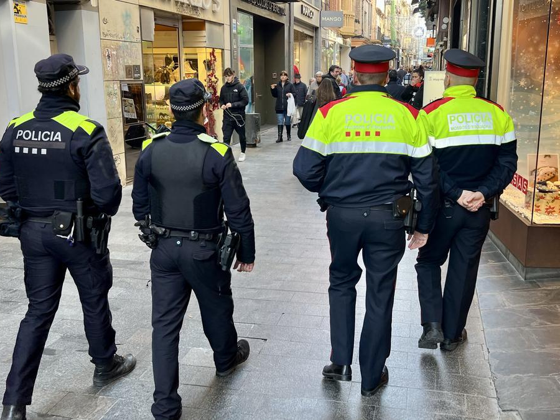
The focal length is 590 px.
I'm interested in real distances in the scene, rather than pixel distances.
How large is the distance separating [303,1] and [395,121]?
20.3 meters

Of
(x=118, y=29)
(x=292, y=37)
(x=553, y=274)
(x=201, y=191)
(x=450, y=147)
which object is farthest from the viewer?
(x=292, y=37)

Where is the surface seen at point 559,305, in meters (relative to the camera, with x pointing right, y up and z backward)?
(2.38, -0.82, -4.95)

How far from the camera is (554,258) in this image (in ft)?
18.2

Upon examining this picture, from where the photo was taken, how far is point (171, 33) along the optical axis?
13.3 m

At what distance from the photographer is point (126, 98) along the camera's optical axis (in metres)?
10.4

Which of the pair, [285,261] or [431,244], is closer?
[431,244]

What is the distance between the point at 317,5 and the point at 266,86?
729 cm

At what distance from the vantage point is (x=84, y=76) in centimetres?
921

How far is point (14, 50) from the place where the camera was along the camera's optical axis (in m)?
7.70

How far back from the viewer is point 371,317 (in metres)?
3.54

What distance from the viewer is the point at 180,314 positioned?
337cm

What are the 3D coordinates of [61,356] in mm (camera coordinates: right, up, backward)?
(-1552, -1038, -4228)

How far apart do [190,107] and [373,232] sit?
1.24 m

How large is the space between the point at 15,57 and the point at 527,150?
6495mm

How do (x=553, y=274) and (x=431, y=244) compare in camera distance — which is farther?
(x=553, y=274)

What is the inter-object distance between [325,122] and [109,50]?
23.8 ft

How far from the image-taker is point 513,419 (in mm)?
3362

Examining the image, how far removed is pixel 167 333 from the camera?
3317 mm

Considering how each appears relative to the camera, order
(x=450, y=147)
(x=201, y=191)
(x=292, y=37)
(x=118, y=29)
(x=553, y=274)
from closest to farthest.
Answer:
(x=201, y=191) < (x=450, y=147) < (x=553, y=274) < (x=118, y=29) < (x=292, y=37)

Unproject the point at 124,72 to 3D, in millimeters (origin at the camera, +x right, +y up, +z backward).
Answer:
(-2653, 2353, -10155)

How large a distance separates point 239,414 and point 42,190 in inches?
68.0
